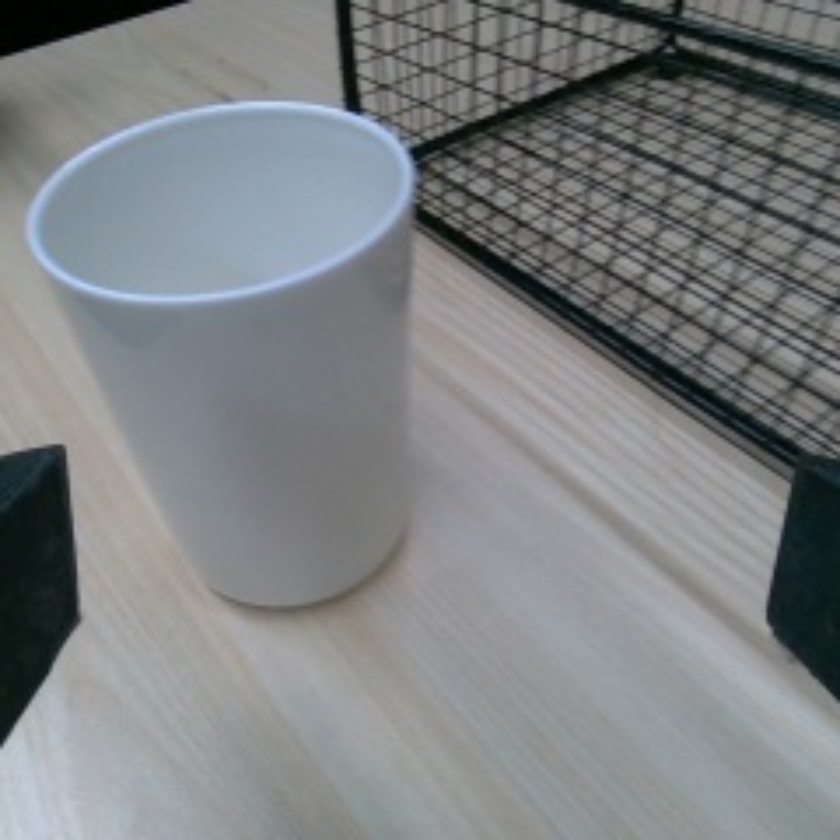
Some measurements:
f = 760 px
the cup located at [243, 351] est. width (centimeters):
6.3
